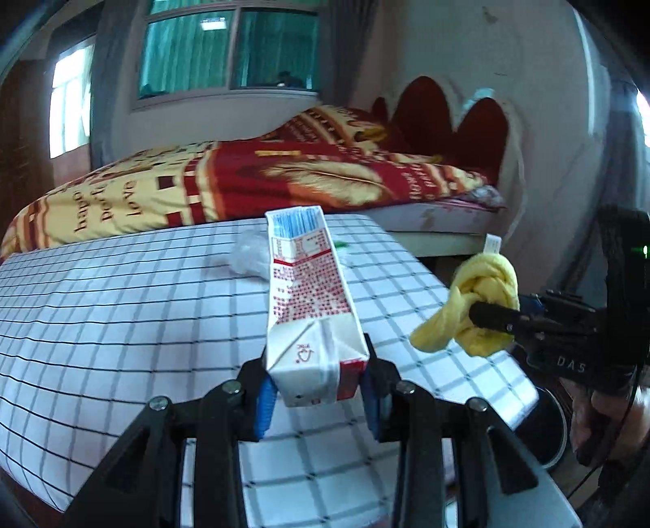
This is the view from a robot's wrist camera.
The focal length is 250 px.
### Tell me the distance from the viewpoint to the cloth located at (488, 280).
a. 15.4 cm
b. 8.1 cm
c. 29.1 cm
a. 15.4 cm

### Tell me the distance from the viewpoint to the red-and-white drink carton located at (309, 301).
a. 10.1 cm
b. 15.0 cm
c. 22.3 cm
a. 10.1 cm

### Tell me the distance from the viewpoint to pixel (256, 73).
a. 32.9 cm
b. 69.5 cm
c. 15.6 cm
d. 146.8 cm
d. 146.8 cm

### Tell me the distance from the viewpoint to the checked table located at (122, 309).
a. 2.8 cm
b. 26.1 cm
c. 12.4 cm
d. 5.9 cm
b. 26.1 cm

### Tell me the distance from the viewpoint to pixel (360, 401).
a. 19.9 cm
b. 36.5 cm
a. 19.9 cm

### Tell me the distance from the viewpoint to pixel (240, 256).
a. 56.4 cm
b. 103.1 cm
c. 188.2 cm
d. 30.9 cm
d. 30.9 cm

